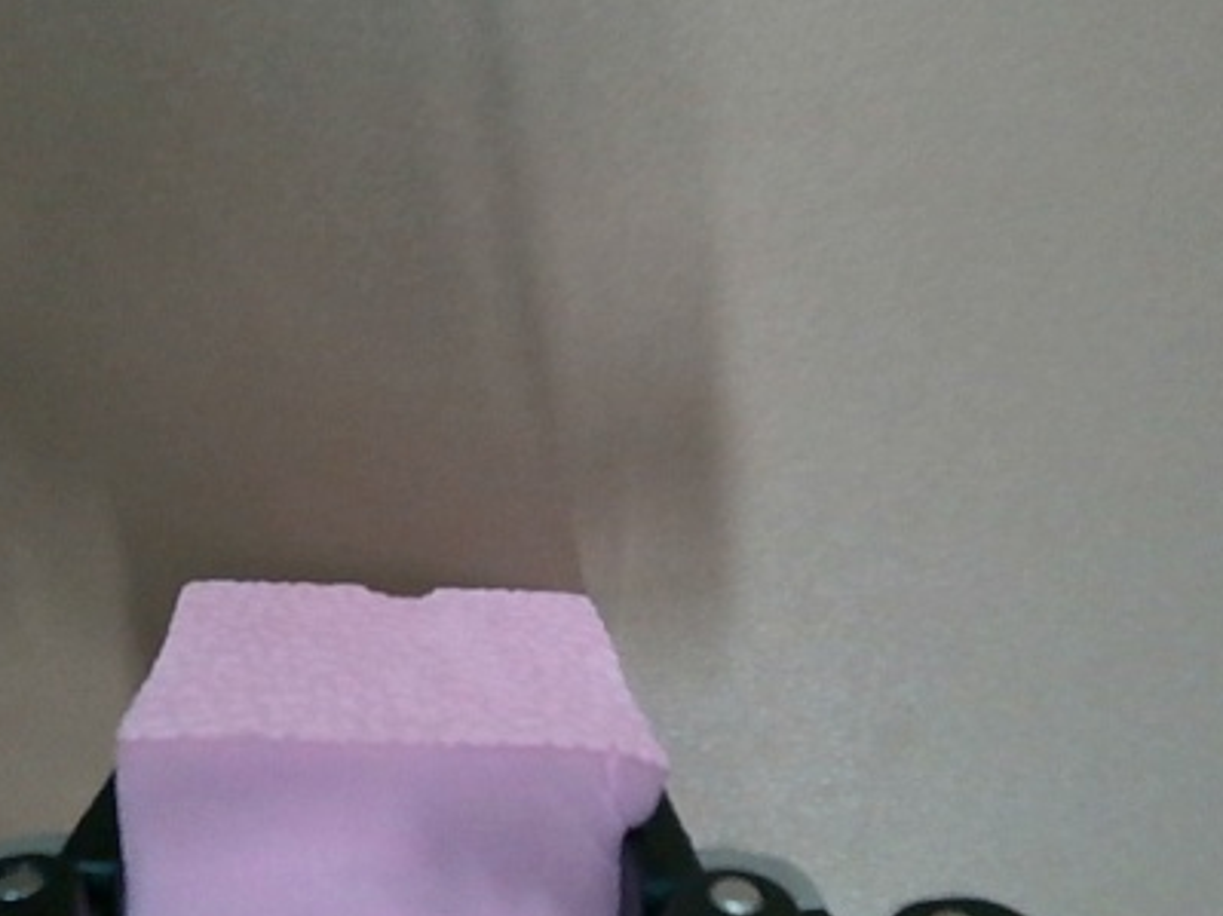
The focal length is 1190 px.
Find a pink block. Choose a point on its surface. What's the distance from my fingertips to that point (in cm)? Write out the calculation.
Where the fingertips would meet: at (394, 823), depth ≈ 16.4 cm
Pink block: at (381, 791), depth ≈ 12.4 cm
Ahead = object depth - fingertip depth = 12.4 - 16.4 = -4.0 cm
Right of the fingertips ≈ 0.1 cm
Down from the fingertips ≈ -1.9 cm
Straight-line distance = √(ahead² + right² + down²) = √((-4.0)² + 0.1² + (-1.9)²) = 4.4 cm
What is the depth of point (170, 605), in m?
0.185
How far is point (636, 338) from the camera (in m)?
0.176
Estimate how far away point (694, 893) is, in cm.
11.5
